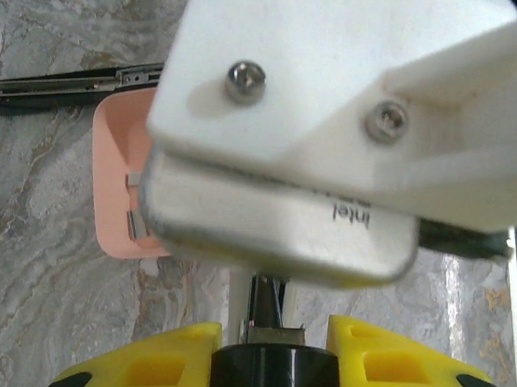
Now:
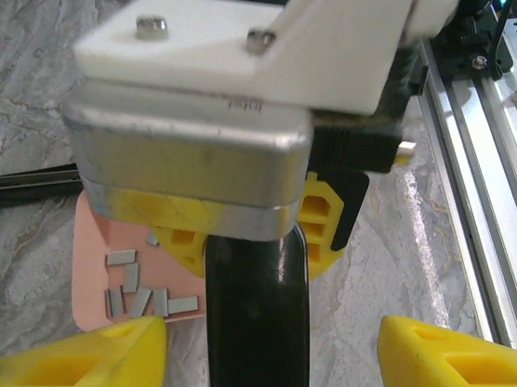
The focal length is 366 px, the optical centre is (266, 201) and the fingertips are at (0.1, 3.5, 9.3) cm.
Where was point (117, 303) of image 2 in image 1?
[140, 225]
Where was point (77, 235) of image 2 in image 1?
[95, 151]
